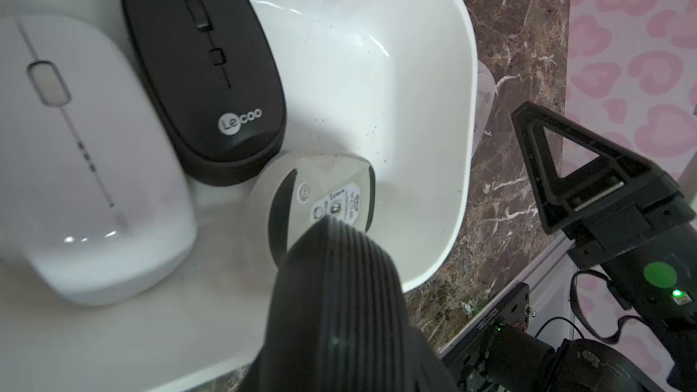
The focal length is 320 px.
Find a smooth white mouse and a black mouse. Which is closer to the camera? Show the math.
Smooth white mouse: at (54, 151), depth ≈ 11.5 cm
Black mouse: at (204, 70), depth ≈ 14.4 cm
Depths: 11.5 < 14.4
Closer: smooth white mouse
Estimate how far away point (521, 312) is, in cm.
44.0
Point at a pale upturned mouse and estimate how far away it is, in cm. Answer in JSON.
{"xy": [327, 195], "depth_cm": 16.9}
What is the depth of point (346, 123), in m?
0.23
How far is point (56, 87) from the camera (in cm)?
11.8
